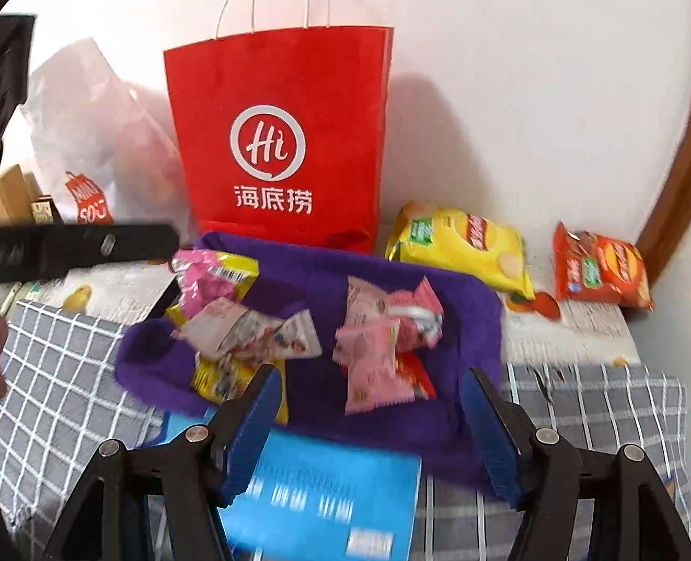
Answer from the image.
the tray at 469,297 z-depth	32 cm
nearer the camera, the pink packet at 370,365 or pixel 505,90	the pink packet at 370,365
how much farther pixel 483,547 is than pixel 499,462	10 cm
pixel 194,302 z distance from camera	27 cm
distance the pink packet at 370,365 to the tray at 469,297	15 cm
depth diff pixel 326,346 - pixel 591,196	-6 cm
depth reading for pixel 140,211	35 cm
